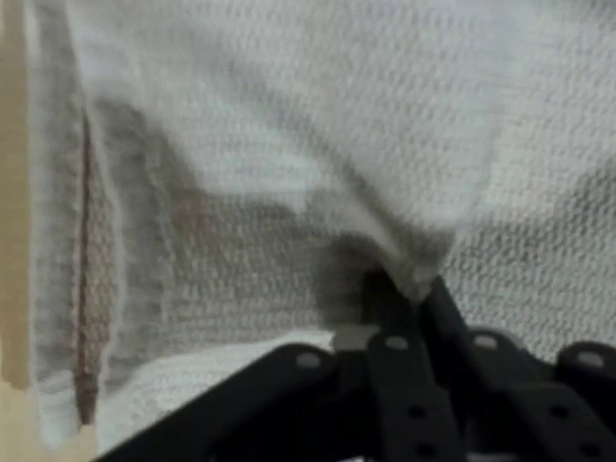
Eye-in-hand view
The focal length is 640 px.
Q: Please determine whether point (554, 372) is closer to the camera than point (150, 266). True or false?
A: true
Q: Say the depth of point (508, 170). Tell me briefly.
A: The image puts point (508, 170) at a depth of 168 mm.
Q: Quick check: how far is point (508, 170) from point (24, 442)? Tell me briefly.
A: As the crow flies, point (508, 170) to point (24, 442) is 165 mm.
